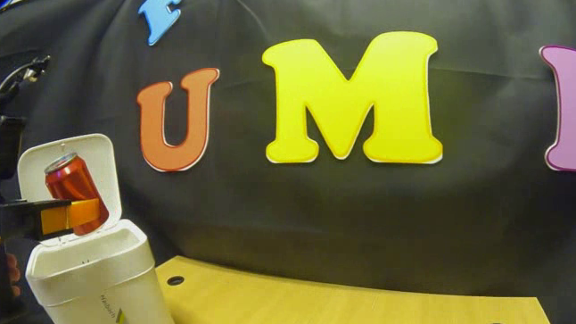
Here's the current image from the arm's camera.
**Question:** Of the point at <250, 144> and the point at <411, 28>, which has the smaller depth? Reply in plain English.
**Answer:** The point at <411, 28> is closer to the camera.

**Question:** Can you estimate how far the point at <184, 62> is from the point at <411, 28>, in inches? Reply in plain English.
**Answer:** roughly 21.5 inches

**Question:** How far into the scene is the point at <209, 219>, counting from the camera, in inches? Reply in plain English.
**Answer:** 28.1 inches or so.

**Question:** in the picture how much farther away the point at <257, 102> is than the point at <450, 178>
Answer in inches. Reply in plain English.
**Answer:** I'd say 6.3 inches.

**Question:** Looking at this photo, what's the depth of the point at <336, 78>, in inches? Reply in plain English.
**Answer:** 21.3 inches, roughly.

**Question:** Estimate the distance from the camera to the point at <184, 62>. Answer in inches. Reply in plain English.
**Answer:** I'd estimate 27.2 inches.

